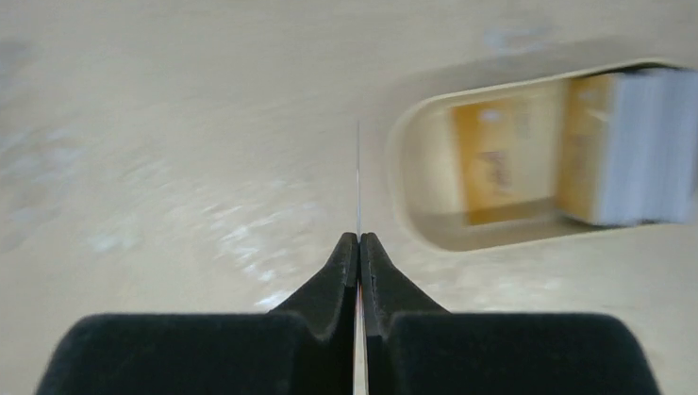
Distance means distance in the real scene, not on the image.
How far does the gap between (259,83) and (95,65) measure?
0.131 metres

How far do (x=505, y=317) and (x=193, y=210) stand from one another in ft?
1.053

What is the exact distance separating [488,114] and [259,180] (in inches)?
6.86

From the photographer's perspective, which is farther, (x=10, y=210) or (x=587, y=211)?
(x=10, y=210)

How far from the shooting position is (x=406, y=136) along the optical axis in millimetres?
296

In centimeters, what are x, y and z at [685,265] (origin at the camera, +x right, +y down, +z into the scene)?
(24.2, 4.9, 28.3)

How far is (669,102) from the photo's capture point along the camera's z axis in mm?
220

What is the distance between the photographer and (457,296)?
1.008 feet

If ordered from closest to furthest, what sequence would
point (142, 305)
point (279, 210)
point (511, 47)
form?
point (511, 47) → point (279, 210) → point (142, 305)

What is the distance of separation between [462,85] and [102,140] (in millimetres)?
280

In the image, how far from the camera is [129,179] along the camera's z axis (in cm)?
32.8

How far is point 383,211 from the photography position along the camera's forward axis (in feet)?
1.003

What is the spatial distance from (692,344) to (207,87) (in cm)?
40.8

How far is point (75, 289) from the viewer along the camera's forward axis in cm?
34.7

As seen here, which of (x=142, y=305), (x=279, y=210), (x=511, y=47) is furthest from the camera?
(x=142, y=305)

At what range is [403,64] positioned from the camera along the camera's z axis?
0.290 meters

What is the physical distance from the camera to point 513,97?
11.06 inches

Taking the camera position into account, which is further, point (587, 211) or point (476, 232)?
point (476, 232)

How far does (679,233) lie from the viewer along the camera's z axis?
0.920 feet

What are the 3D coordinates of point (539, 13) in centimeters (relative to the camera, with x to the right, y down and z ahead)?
(13.0, -12.6, 27.4)

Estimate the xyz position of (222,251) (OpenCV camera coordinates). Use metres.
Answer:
(-0.100, 0.042, 0.326)

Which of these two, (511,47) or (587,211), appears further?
(511,47)

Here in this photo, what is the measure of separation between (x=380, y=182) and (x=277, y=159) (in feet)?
0.260
